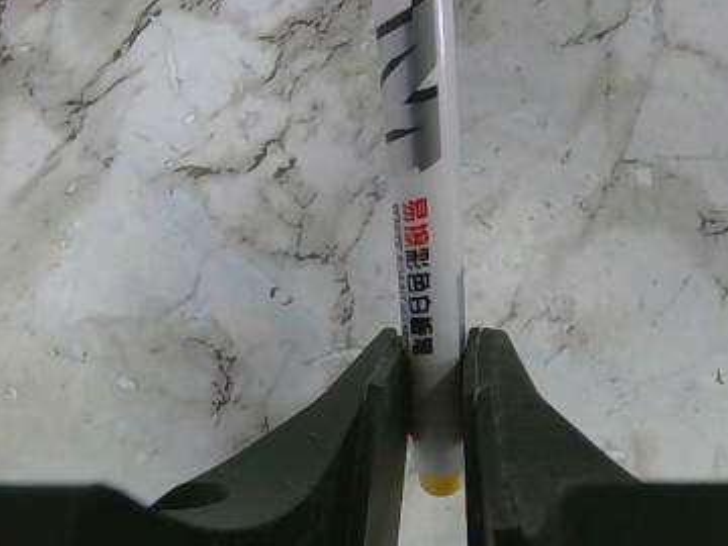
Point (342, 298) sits 21 cm from the camera.
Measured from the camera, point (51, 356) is 19 cm away.
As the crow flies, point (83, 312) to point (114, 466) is 4 cm.
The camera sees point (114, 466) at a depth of 19 cm.
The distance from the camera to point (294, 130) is 20 cm.
